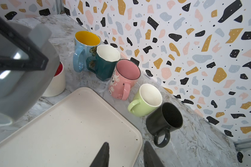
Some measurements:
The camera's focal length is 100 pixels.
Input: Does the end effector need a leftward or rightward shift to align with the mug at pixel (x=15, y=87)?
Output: Left
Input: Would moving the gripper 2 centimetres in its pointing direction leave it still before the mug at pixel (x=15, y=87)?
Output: Yes
